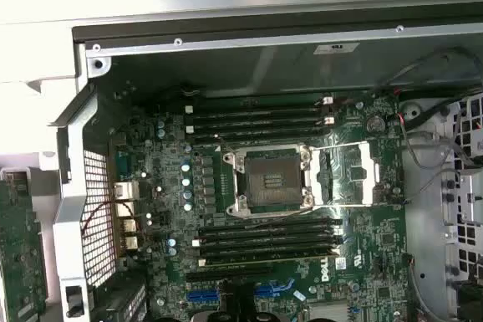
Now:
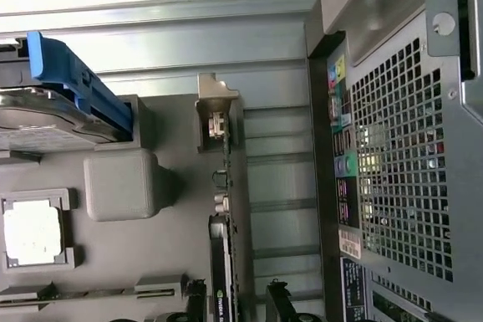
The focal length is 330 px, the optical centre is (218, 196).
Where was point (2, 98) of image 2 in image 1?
out of view
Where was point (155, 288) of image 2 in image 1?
out of view
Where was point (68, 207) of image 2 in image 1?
out of view
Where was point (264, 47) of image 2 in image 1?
hidden
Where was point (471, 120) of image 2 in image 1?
[59, 209]
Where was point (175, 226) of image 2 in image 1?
hidden
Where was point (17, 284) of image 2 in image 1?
out of view
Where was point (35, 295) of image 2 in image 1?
out of view
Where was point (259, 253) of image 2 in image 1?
hidden
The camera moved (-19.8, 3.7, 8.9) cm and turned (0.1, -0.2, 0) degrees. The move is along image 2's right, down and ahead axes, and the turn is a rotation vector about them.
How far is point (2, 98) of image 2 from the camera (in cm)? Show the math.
Match in image 1: out of view, so can't triangulate
Depth by eye ≈ 12.6 cm
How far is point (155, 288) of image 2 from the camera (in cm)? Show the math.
Match in image 1: out of view, so can't triangulate
Depth by eye ≈ 25.5 cm
